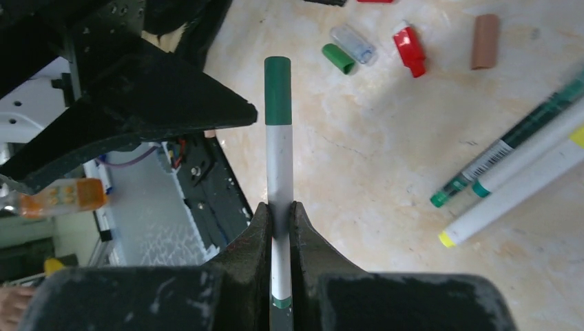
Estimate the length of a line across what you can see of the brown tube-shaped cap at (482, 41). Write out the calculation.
Real span ≈ 1.4 cm
Edges: (474, 40), (498, 43)
Span in pixels = √((498 − 474)² + (43 − 40)²) = 24 px
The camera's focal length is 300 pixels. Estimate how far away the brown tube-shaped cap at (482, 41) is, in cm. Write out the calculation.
Distance = focal length × real span ÷ span in pixels = 300 × 1.4 ÷ 24 = 17.5 cm
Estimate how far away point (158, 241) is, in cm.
53.9
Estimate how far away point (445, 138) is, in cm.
20.5
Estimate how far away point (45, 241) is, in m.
4.519
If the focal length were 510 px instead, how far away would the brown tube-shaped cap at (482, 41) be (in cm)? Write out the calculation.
Distance = focal length × real span ÷ span in pixels = 510 × 1.4 ÷ 24 = 29.8 cm
